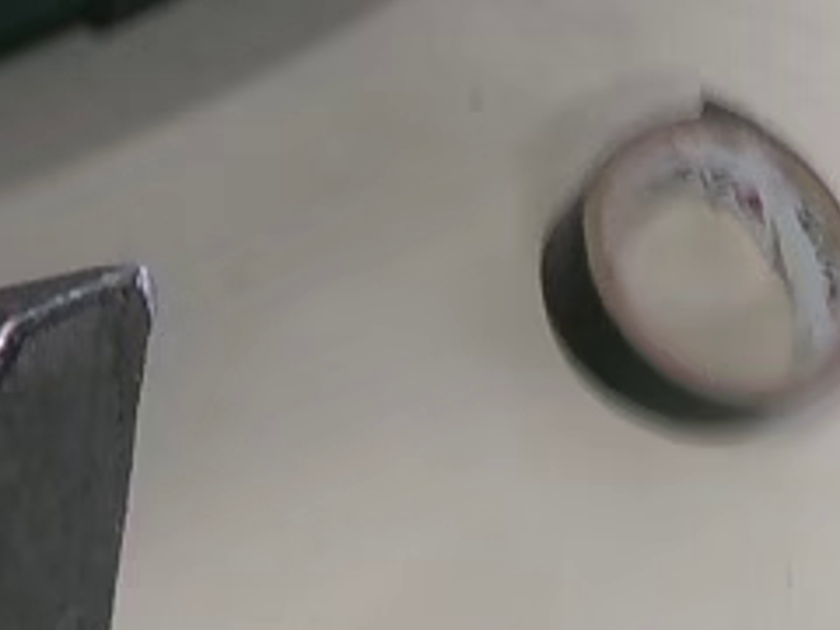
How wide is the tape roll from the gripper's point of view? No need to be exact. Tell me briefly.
51 mm, roughly.
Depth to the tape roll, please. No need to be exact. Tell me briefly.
Its depth is about 236 mm.
